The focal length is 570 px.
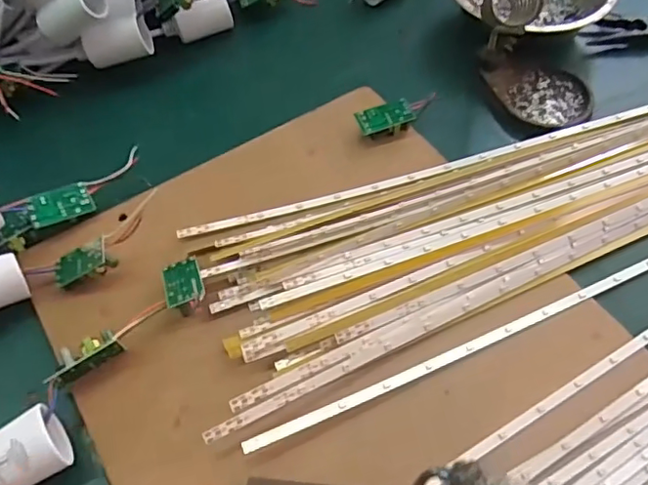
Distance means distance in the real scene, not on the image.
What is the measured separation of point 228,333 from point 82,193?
0.13 m

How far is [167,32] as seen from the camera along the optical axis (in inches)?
17.88

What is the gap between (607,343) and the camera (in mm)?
307

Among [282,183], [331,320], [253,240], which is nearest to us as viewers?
[331,320]

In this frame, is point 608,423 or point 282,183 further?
point 282,183

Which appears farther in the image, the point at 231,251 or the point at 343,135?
the point at 343,135

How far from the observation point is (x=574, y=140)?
37.5 cm

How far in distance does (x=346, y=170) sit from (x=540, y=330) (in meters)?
0.16

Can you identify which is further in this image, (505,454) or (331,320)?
(331,320)

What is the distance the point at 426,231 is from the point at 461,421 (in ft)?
0.37

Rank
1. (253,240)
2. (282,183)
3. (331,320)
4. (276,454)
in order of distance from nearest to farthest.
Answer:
(276,454) → (331,320) → (253,240) → (282,183)

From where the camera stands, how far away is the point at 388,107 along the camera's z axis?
392 mm

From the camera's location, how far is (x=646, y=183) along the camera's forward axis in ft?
1.15

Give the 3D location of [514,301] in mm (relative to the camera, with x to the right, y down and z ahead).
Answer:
(108, 33, 318)

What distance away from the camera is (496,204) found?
13.78 inches

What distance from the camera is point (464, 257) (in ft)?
1.09

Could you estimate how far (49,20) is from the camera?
397 mm

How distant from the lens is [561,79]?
1.365 ft

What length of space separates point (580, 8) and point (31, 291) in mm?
442

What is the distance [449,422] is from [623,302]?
0.13 meters

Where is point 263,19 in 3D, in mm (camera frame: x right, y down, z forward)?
(-50, -184, 474)

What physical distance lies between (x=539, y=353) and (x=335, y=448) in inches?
4.79

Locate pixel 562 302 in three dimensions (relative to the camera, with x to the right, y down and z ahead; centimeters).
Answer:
(13.7, 3.4, 32.2)
